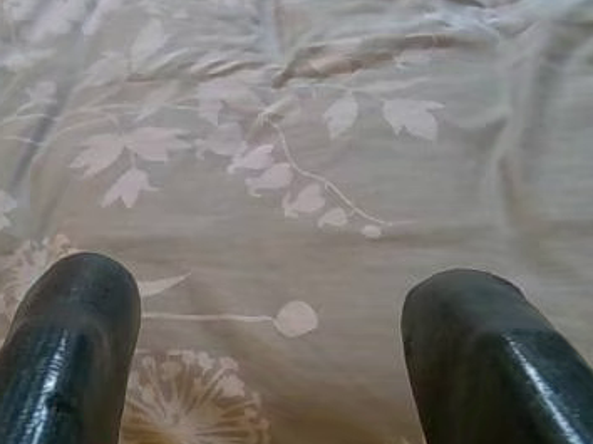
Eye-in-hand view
(1) distance from the spot at pixel [240, 300] to the spot at pixel [297, 133] (cm)? No need to be exact.
Solution: 12
(2) Say the depth of the spot at pixel [240, 300]. (Unit: cm) No need to be exact.
Solution: 35
(3) Depth to the spot at pixel [297, 133], please. (Unit: cm) No need to be exact.
Solution: 41
(4) Please tell me whether the spot at pixel [56, 72] or the spot at pixel [302, 327] is farther from the camera.
Solution: spot at pixel [56, 72]
(5) depth from camera for the spot at pixel [580, 138]
(Unit: cm) No need to be exact.
Solution: 39
(6) depth from camera for the spot at pixel [376, 196]
(Unit: cm) No need to be exact.
Solution: 38
(7) Camera distance of the spot at pixel [562, 87] (cm)? No need to be exact.
Solution: 41
